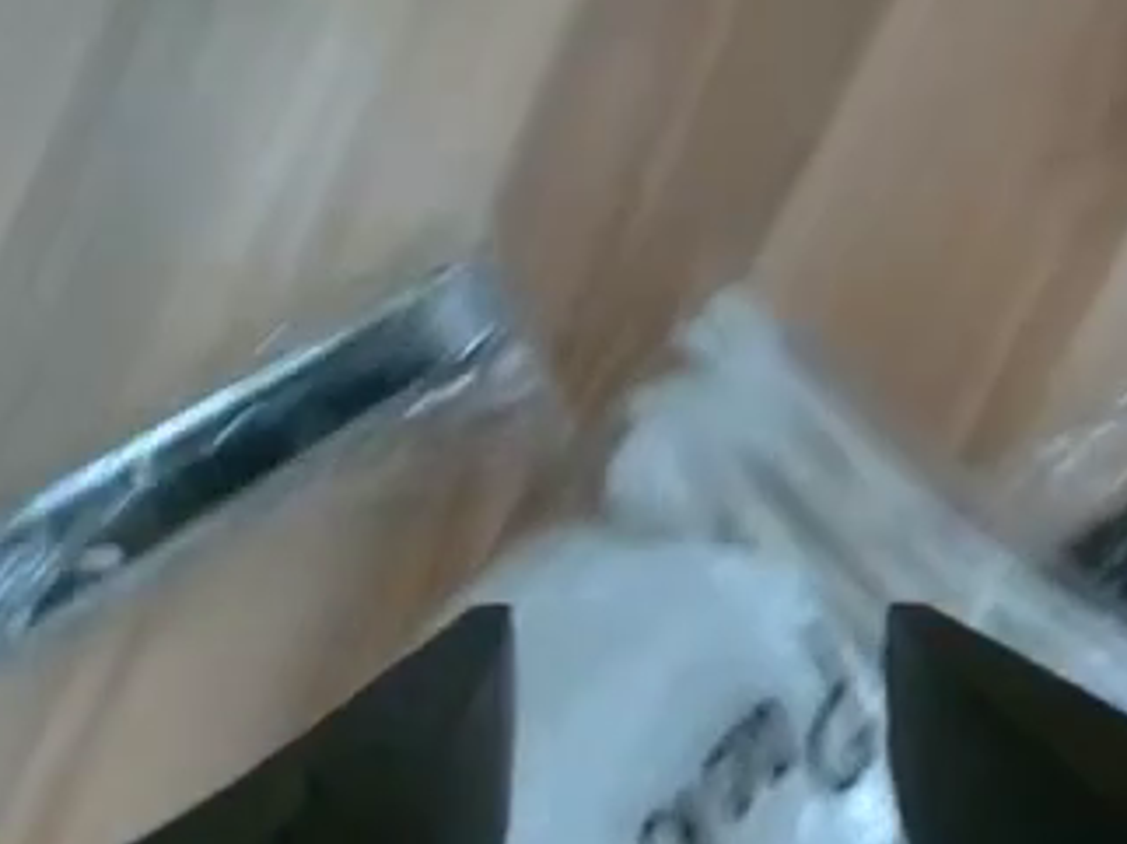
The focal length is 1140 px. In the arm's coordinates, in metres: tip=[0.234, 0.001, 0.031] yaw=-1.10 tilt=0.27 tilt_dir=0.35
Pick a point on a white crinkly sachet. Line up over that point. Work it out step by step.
White crinkly sachet: at (733, 779)
Going straight down, the gripper lands at: (694, 605)
Error right in the image ~ 0.004 m
Error up in the image ~ -0.020 m
Image right, in the arm's axes = (cos(yaw), sin(yaw)) = (cos(-1.10), sin(-1.10)) = (0.454, -0.891)
Image up, in the arm's axes = (-sin(yaw), cos(yaw)) = (0.891, 0.454)
Move = error right * image right + error up * image up = 0.004 * (0.454, -0.891) + (-0.020) * (0.891, 0.454) = (-0.016, -0.013) m
Goal = tip + move = (0.234, 0.001) + (-0.016, -0.013) = (0.218, -0.012) m
Distance to move = sqrt((-0.016)**2 + (-0.013)**2) = 0.021 m
Already lined up (within 0.02 m)? 0.021 >= 0.02, so no
